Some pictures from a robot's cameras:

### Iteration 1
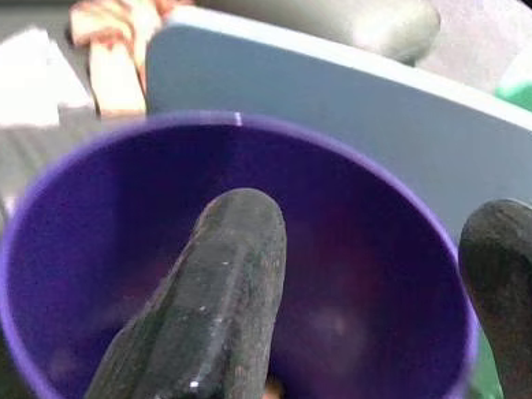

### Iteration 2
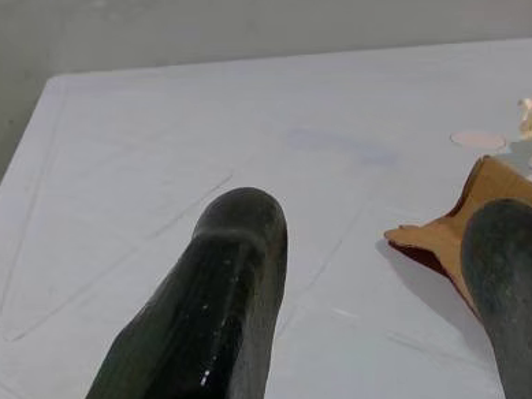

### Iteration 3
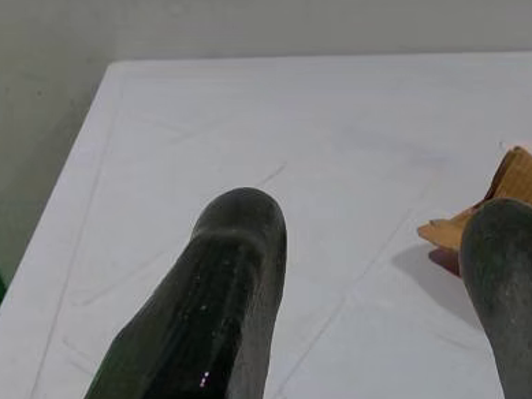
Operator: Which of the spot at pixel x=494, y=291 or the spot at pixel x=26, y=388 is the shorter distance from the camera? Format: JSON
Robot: {"value": "spot at pixel x=494, y=291"}
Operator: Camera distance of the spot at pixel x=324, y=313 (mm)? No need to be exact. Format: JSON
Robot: {"value_mm": 277}
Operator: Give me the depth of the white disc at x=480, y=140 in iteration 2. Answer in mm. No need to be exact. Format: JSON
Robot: {"value_mm": 474}
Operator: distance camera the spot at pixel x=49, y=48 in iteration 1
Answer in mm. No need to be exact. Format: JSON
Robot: {"value_mm": 788}
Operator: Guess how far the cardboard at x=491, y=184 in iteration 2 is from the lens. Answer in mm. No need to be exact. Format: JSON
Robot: {"value_mm": 316}
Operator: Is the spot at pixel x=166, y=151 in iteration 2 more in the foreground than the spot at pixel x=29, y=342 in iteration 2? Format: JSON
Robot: {"value": false}
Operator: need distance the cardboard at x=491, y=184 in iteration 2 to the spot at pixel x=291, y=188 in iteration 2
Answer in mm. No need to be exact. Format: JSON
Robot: {"value_mm": 143}
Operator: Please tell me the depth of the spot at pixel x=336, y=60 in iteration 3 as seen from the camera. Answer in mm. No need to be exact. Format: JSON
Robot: {"value_mm": 835}
